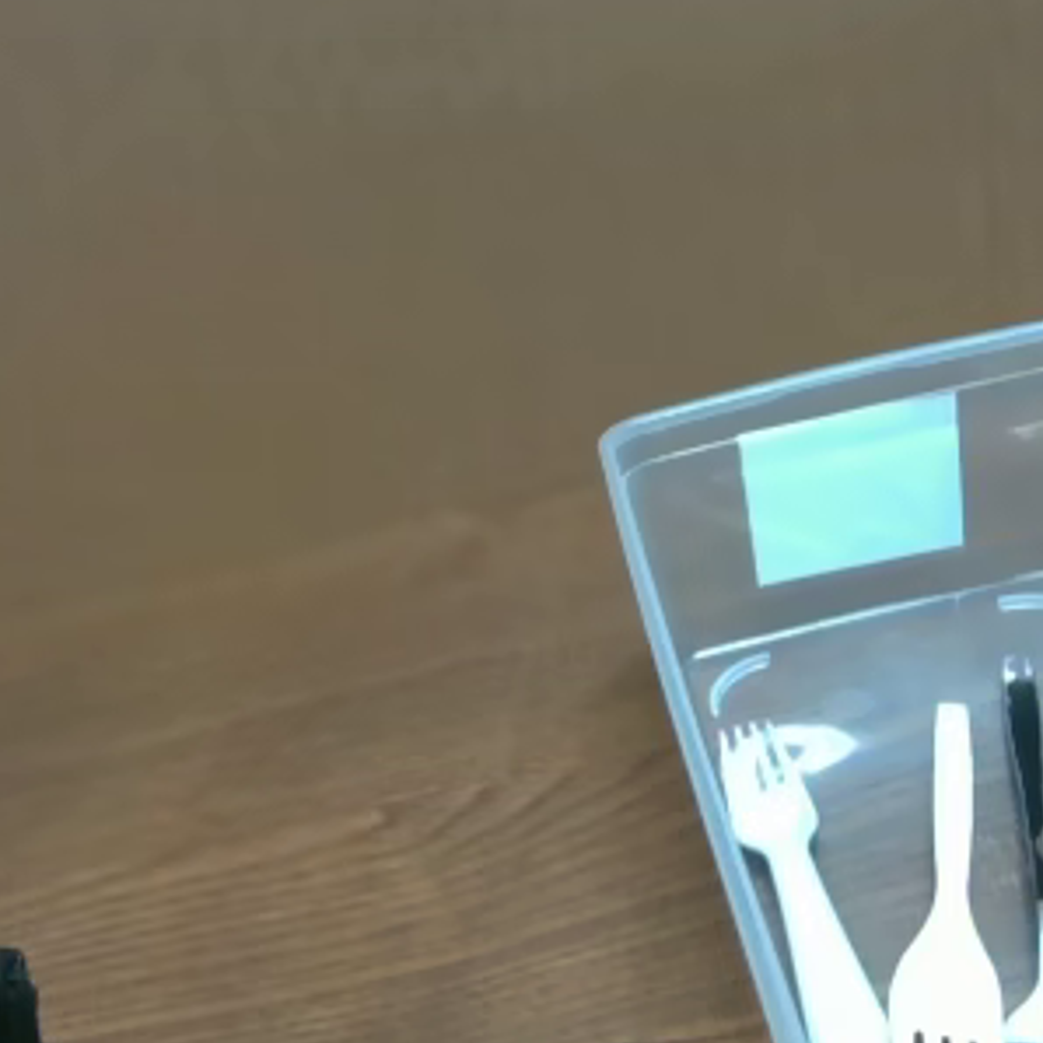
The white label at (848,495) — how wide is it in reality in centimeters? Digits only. 8.1
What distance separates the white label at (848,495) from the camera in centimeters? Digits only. 42.0
